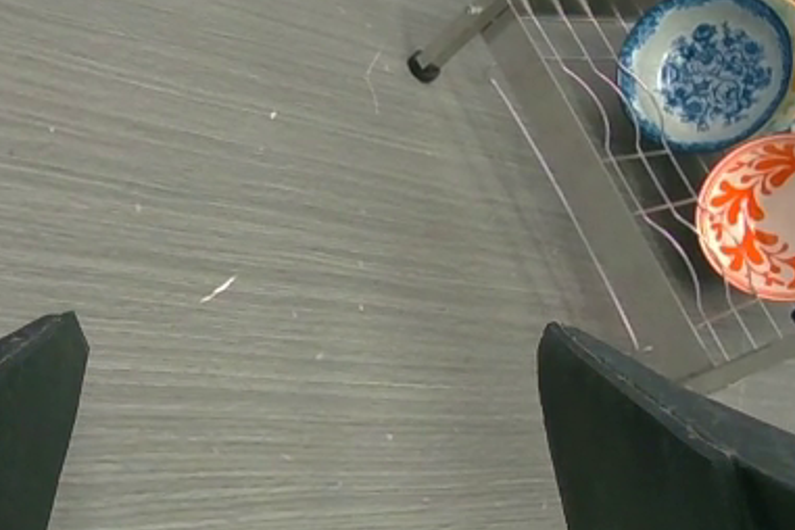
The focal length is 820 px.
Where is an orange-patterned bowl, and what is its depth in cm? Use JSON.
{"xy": [791, 224], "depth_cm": 57.2}
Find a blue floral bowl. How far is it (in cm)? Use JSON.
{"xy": [708, 57], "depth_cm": 61.3}
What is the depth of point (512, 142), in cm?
58.0
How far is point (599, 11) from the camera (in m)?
0.707
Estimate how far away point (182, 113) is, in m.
0.440
